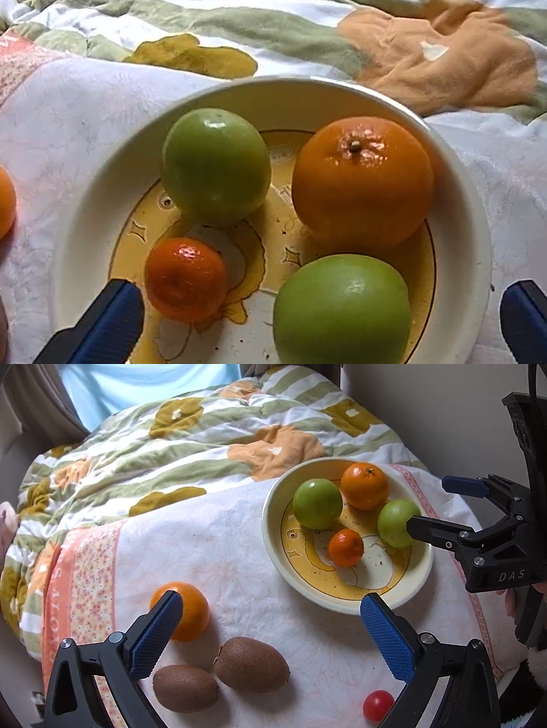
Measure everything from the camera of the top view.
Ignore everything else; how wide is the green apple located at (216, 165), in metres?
0.051 m

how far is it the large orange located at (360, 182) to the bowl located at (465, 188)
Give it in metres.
0.048 m

